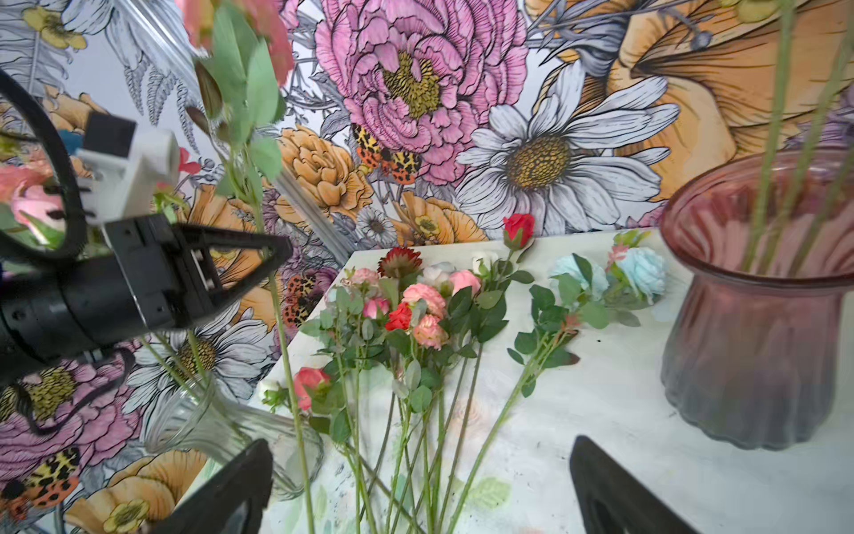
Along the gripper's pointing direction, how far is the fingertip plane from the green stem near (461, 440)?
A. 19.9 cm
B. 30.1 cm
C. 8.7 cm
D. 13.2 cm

A.

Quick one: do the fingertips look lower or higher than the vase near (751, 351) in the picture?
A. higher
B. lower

B.

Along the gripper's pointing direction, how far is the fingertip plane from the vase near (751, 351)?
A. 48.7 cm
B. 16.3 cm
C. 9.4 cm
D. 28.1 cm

C.

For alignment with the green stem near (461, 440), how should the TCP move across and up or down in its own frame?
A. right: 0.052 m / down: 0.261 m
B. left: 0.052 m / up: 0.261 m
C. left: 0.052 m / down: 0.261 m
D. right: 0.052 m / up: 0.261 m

A.

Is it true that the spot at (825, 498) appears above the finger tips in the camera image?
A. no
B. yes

A.

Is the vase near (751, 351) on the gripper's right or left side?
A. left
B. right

B.

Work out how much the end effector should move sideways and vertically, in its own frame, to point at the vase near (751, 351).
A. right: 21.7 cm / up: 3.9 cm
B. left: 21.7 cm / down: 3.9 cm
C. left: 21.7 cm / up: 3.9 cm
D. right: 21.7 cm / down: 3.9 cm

D.

